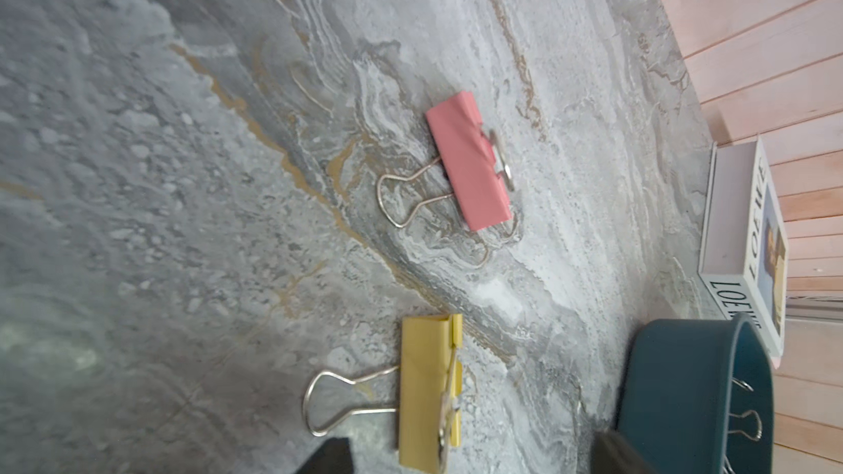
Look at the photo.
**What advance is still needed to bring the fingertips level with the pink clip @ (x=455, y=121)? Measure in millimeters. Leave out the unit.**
77

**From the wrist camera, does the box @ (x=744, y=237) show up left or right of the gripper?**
right

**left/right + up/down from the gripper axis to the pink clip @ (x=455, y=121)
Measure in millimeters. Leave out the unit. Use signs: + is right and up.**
-6, 70

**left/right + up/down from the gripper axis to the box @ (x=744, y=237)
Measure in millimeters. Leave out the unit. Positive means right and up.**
282, -59

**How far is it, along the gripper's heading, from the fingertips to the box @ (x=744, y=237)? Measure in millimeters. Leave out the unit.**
261

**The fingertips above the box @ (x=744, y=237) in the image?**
no

